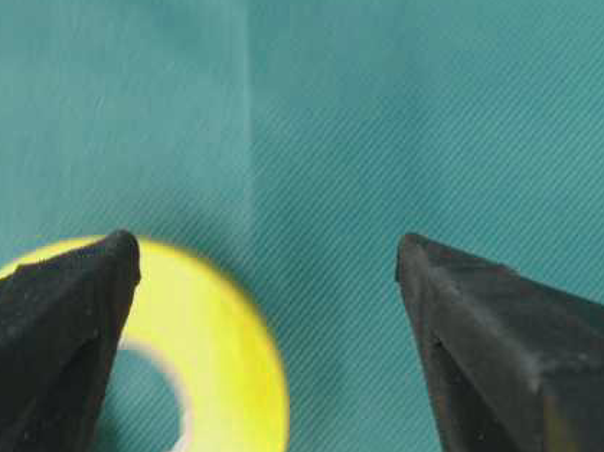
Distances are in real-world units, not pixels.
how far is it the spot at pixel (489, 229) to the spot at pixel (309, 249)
approximately 1.6 inches

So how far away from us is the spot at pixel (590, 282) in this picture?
approximately 8.3 inches

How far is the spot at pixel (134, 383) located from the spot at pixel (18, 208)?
approximately 1.9 inches

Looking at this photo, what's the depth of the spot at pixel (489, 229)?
approximately 8.3 inches

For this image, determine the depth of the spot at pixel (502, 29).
approximately 8.3 inches

